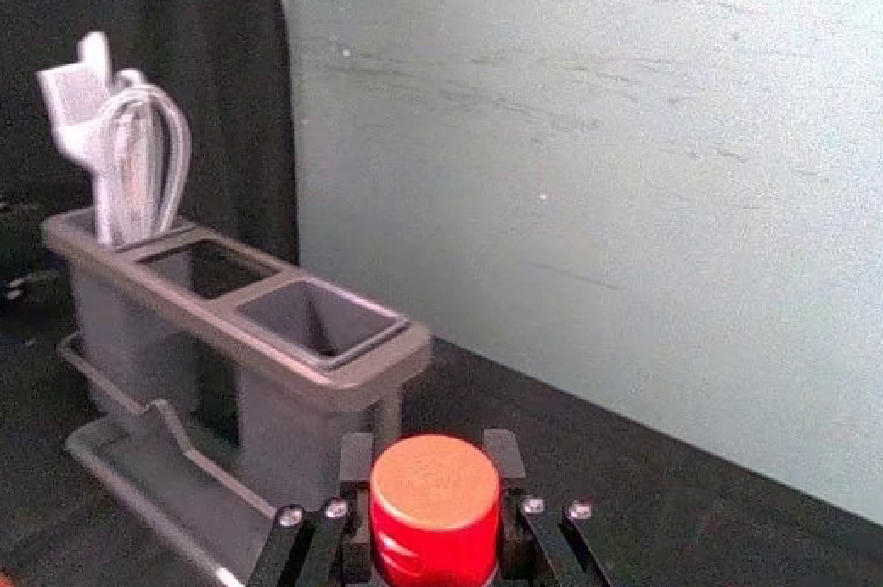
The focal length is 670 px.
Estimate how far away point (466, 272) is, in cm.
92.5
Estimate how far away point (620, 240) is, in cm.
77.2
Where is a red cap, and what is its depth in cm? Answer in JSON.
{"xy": [435, 487], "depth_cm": 13.2}
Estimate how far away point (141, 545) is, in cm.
36.7
